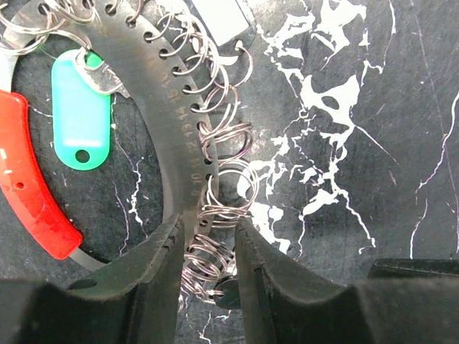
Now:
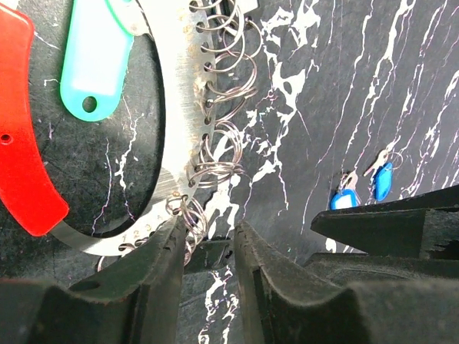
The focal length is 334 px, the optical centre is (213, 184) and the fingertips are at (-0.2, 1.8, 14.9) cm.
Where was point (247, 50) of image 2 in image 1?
[250, 75]
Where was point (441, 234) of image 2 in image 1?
out of view
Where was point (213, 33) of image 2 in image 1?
[194, 74]
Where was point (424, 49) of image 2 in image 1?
out of view
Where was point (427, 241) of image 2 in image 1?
out of view
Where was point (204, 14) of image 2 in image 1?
[178, 59]
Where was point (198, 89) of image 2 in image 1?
[189, 131]
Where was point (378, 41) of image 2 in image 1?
out of view
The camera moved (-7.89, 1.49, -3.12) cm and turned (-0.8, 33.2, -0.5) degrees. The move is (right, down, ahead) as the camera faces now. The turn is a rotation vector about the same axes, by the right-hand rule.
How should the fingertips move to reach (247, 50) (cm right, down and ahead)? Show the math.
In image 1: (250, 75)
Lens distortion: small
Without the rotation = (250, 75) rotated by (0.8, -33.2, 0.5) degrees = (45, 56)
Parallax in x = 45 - 247 = -202 px
Pixels from centre = 45 - 213 = -168 px
Depth = (focal length × move right - pixels from centre × move ahead) / parallax = (334 × (-7.89) - (-168) × (-3.12)) / (-202) = (-2635.26 - 524.16) / (-202) = -3159.42 / (-202) = 15.6 cm
Right of the camera = (x - centre x) × depth / focal length = (247 - 213) × 15.6 / 334 = 1.6 cm
Down from the camera = (y - centre y) × depth / focal length = (50 - 184) × 15.6 / 334 = -6.3 cm
From the fingertips = (right, down, depth) - fingertips = (1.6, -6.3, 15.6) - (-0.2, 1.8, 14.9) = (1.8, -8.1, 0.7) cm
Would the fingertips close on that exact spot? no
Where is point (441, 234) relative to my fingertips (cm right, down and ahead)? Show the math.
In image 1: out of view, so can't triangulate
Estimated depth ≈ 16.5 cm
Right of the camera ≈ 11.5 cm
Down from the camera ≈ 2.5 cm
From the fingertips = (right, down, depth) - fingertips = (11.5, 2.5, 16.5) - (-0.2, 1.8, 14.9) = (11.7, 0.7, 1.6) cm
Would the fingertips close on that exact spot? no
